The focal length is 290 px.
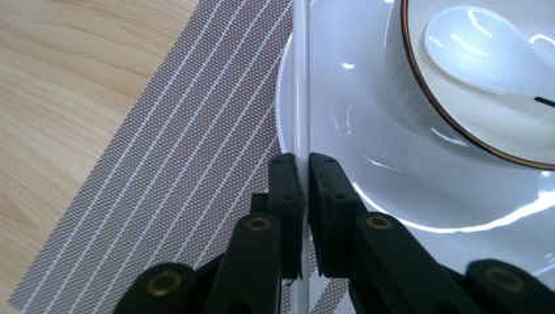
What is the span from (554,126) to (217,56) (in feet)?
0.619

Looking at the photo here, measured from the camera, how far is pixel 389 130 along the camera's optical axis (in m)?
0.165

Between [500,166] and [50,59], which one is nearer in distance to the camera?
[500,166]

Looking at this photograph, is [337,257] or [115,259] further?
[115,259]

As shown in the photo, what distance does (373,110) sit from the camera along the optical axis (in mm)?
166

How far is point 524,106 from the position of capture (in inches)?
5.77

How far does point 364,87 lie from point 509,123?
0.255 ft

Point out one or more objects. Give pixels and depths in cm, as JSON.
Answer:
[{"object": "chopstick", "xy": [301, 79], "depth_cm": 11.5}]

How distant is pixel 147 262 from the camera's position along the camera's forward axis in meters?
0.176

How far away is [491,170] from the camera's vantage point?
141mm

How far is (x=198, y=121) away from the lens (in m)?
0.181

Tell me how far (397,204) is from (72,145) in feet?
0.674

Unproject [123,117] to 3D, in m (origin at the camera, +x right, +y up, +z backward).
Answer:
(-0.099, 0.026, -0.183)

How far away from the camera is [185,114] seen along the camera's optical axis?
0.594 feet

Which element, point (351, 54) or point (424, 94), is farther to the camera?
point (351, 54)

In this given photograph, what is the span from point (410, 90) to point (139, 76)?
161 millimetres

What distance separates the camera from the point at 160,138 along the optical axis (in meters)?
0.181

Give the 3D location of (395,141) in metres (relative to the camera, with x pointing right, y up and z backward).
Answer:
(0.069, 0.009, -0.164)
